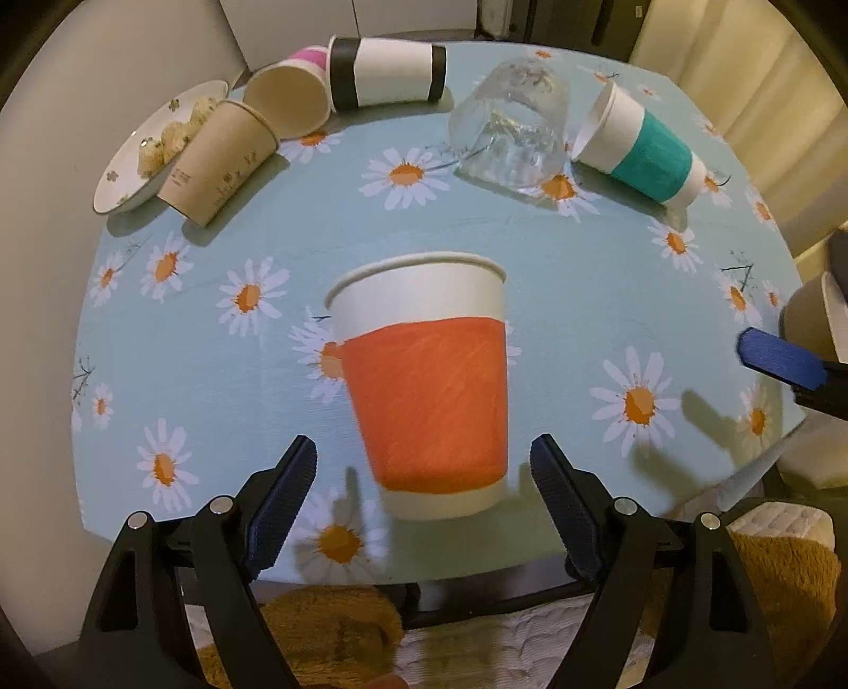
Q: For a two-finger grasp, how wide is the orange-and-white paper cup located at 424,386? (in cm) Return JSON.
A: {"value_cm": 6.0}
Q: Tell me which of the orange-and-white paper cup located at 424,386 and the brown cup located at 219,159 sits nearer to the lens. Return JSON.
A: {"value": "orange-and-white paper cup"}
Q: Farther one, the teal-banded cup located at 644,154 or the pink cup located at 289,101? Return JSON.
A: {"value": "pink cup"}
